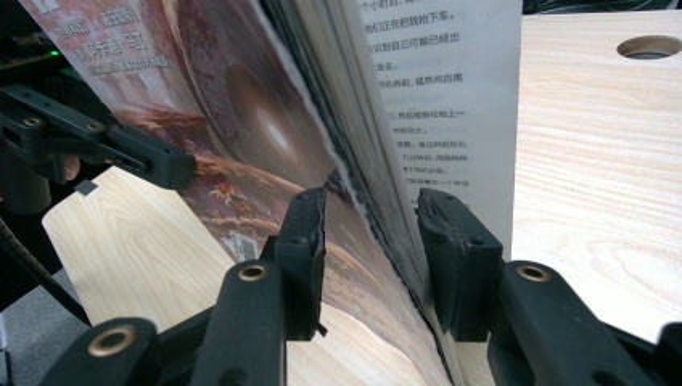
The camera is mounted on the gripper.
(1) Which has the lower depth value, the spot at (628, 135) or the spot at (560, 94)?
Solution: spot at (628, 135)
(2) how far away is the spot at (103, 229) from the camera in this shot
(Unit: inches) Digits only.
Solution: 15.6
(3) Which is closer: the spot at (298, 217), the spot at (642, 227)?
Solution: spot at (298, 217)
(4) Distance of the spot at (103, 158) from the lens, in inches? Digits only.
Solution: 6.7
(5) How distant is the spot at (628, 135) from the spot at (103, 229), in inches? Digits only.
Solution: 20.4
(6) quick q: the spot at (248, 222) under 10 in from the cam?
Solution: Yes.
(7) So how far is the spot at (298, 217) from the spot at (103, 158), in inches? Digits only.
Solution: 5.5
